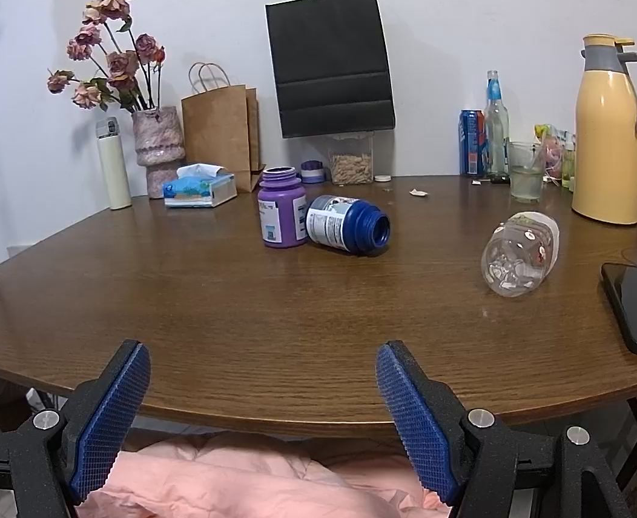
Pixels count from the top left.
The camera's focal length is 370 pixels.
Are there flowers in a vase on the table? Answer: Yes, there are pinkish flowers in a vase on the left side of the table.
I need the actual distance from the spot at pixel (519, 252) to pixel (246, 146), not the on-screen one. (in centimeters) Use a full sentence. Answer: The spot at pixel (519, 252) and pixel (246, 146) sit about 67.6 cm from each other.
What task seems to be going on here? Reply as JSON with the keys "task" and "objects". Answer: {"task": "possibly picking up or standing up containers on a table", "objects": ["purple bottle", "blue-topped bottle lying on its side", "clear jar lying on its side"]}
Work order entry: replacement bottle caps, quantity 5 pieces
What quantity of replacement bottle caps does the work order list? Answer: 5 pieces
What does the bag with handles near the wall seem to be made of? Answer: It seems to be made of brown paper.
